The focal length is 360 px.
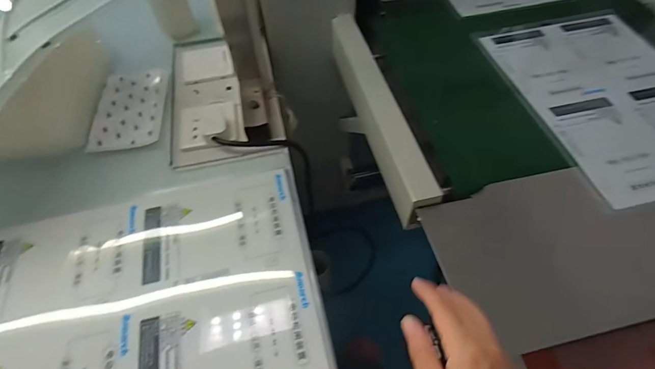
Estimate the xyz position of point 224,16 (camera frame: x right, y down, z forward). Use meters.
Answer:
(-0.141, -0.231, 0.487)

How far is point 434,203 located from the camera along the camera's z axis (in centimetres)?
44.3

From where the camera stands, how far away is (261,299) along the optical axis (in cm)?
37.4

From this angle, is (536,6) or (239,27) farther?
(536,6)

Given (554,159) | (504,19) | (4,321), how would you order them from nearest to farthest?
(4,321) < (554,159) < (504,19)

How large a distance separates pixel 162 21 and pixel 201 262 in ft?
1.60

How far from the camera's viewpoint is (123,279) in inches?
15.40

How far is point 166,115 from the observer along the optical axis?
1.856 ft

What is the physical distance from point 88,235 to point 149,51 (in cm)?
38.4

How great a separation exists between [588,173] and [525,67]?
0.23 metres

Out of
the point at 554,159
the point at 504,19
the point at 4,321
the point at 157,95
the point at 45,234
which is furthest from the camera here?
the point at 504,19

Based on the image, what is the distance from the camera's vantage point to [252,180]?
0.48 meters

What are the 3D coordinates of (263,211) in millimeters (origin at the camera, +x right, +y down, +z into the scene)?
(-78, 33, 432)

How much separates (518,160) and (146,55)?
2.130ft

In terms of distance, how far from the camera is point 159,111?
570 millimetres

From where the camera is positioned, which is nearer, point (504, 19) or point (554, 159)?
point (554, 159)

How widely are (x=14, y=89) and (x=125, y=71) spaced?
0.27 metres

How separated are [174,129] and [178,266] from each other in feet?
0.81

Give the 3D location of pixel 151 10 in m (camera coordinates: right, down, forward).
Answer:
(-0.326, -0.321, 0.657)

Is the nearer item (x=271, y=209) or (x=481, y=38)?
(x=271, y=209)

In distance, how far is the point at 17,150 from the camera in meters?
0.43

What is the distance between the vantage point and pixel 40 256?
41.4 centimetres

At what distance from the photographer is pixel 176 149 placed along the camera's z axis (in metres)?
0.54
